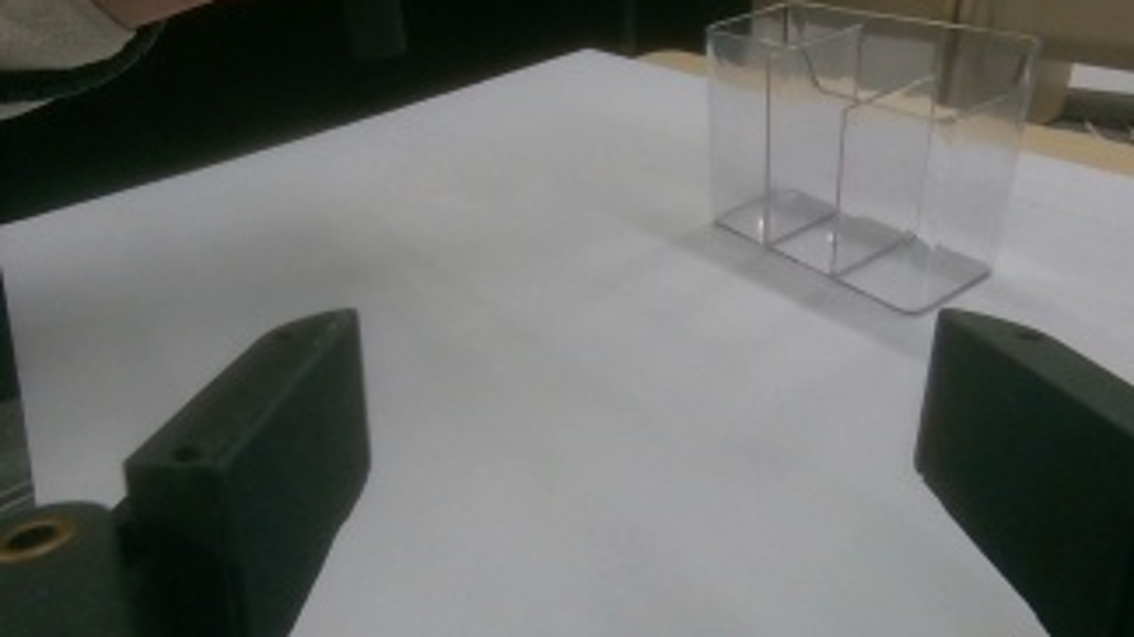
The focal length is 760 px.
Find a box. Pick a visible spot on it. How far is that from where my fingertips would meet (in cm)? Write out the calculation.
Where the fingertips would meet: at (633, 345), depth: about 11.2 cm
Box: at (869, 145), depth: about 30.4 cm
Forward = object depth - fingertip depth = 30.4 - 11.2 = 19.2 cm
Right of the fingertips: about 11.0 cm
Down from the fingertips: about -6.9 cm
Total distance = sqrt(forward^2 + right^2 + down^2) = sqrt(19.2^2 + 11.0^2 + (-6.9)^2) = 23.2 cm
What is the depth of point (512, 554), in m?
0.25
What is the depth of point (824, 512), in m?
0.24
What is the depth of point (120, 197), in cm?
57.2
